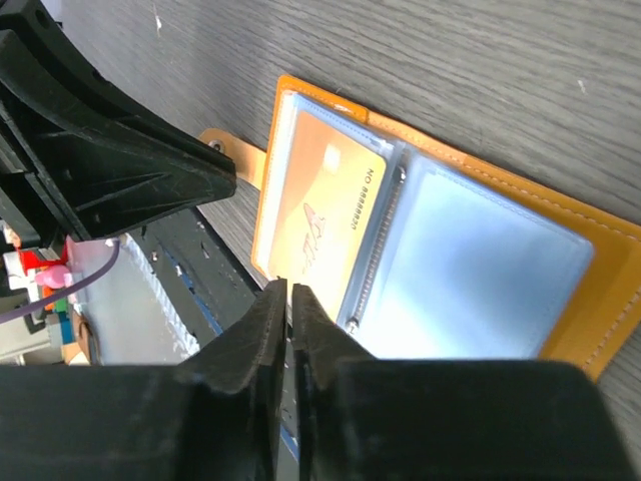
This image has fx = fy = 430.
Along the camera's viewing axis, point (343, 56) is 6.8 inches out.
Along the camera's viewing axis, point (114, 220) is 8.6 inches out.
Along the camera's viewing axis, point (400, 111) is 6.2 inches out.
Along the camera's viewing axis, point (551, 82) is 4.6 inches out.
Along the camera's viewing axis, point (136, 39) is 13.4 inches out.
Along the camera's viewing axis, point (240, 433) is 2.5 inches out.
